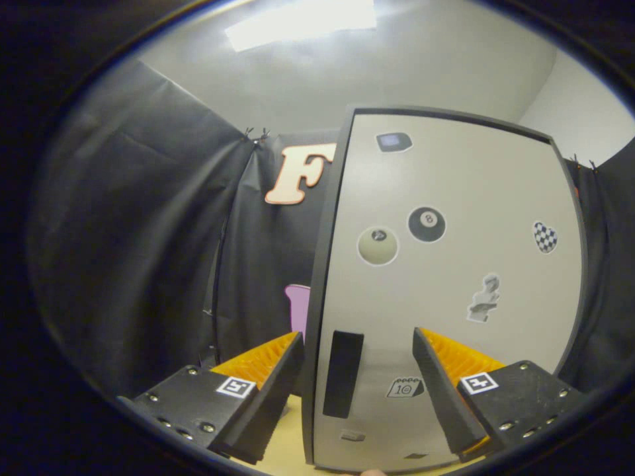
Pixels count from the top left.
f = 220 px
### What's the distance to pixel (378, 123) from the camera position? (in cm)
25.9

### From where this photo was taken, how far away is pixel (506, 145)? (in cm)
19.4

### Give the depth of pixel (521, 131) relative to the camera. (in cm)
18.8

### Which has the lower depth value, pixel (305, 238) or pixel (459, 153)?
pixel (459, 153)

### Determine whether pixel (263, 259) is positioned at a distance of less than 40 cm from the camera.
no

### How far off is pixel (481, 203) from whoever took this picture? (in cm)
18.9

